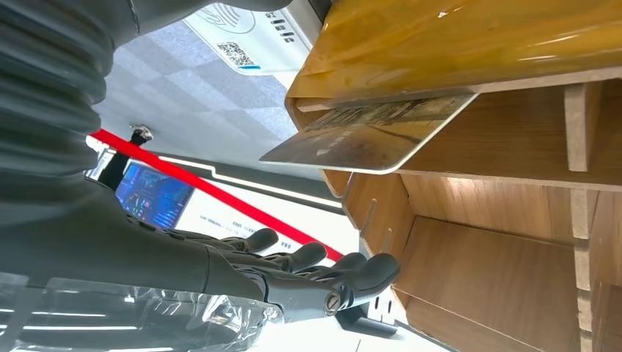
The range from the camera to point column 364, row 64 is 11.7 cm.
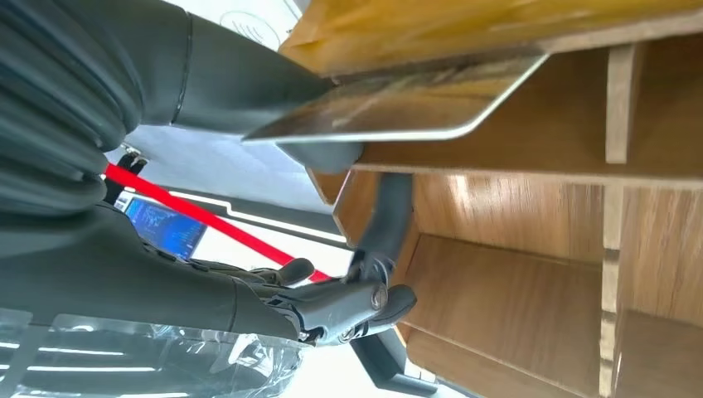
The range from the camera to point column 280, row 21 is 15.7 cm.
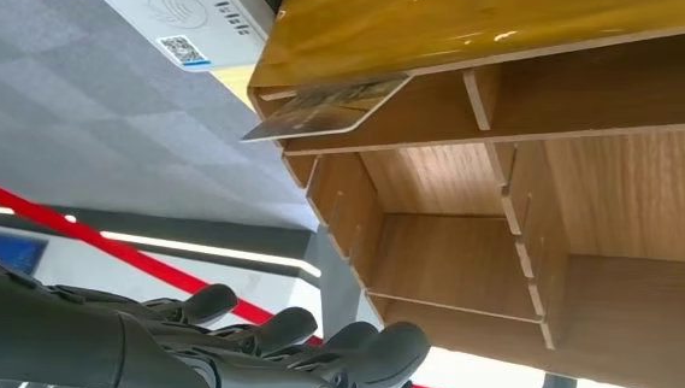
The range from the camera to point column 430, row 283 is 28.6 cm.
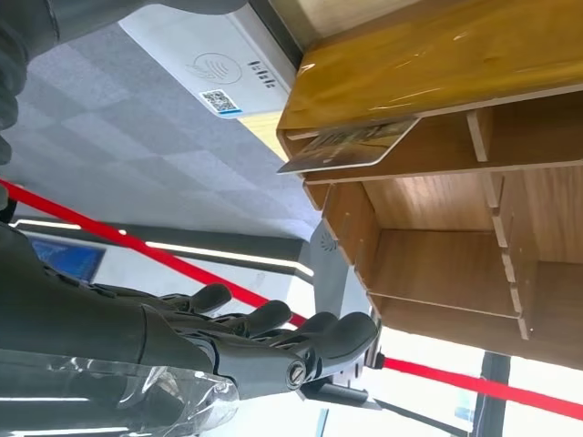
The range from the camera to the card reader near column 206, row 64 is 24.3 cm.
